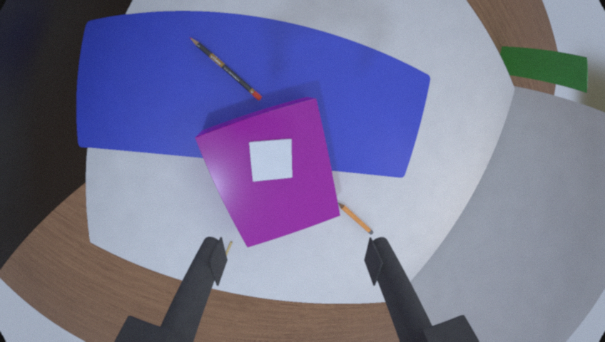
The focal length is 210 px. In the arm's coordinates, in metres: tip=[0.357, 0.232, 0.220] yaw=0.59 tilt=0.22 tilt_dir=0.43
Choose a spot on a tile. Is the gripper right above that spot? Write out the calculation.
Tile: at (271, 159)
Where the gripper would land: (268, 162)
Offset right in the image ~ 0.004 m
Offset up in the image ~ 0.004 m
Image right, in the arm's axes = (cos(yaw), sin(yaw)) = (cos(0.59), sin(0.59)) = (0.831, 0.556)
Image up, in the arm's axes = (-sin(yaw), cos(yaw)) = (-0.556, 0.831)
Move = offset right * image right + offset up * image up = 0.004 * (0.831, 0.556) + 0.004 * (-0.556, 0.831) = (0.001, 0.006) m
Target = tip + move = (0.357, 0.232) + (0.001, 0.006) = (0.358, 0.238) m
Distance to move = sqrt(0.001**2 + 0.006**2) = 0.006 m
Lined up (within 0.02 m)? 0.006 < 0.02, so yes
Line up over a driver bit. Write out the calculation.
Driver bit: at (228, 247)
Where the gripper would land: (268, 162)
Offset right in the image ~ -0.085 m
Offset up in the image ~ -0.185 m
Image right, in the arm's axes = (cos(yaw), sin(yaw)) = (cos(0.59), sin(0.59)) = (0.831, 0.556)
Image up, in the arm's axes = (-sin(yaw), cos(yaw)) = (-0.556, 0.831)
Move = offset right * image right + offset up * image up = -0.085 * (0.831, 0.556) + (-0.185) * (-0.556, 0.831) = (0.032, -0.201) m
Target = tip + move = (0.357, 0.232) + (0.032, -0.201) = (0.389, 0.031) m
Distance to move = sqrt(0.032**2 + (-0.201)**2) = 0.204 m
Already lined up (within 0.02 m)? 0.204 >= 0.02, so no
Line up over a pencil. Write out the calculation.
Pencil: at (227, 69)
Where the gripper would land: (268, 162)
Offset right in the image ~ -0.053 m
Offset up in the image ~ 0.128 m
Image right, in the arm's axes = (cos(yaw), sin(yaw)) = (cos(0.59), sin(0.59)) = (0.831, 0.556)
Image up, in the arm's axes = (-sin(yaw), cos(yaw)) = (-0.556, 0.831)
Move = offset right * image right + offset up * image up = -0.053 * (0.831, 0.556) + 0.128 * (-0.556, 0.831) = (-0.115, 0.077) m
Target = tip + move = (0.357, 0.232) + (-0.115, 0.077) = (0.242, 0.309) m
Distance to move = sqrt((-0.115)**2 + 0.077**2) = 0.138 m
Already lined up (within 0.02 m)? 0.138 >= 0.02, so no
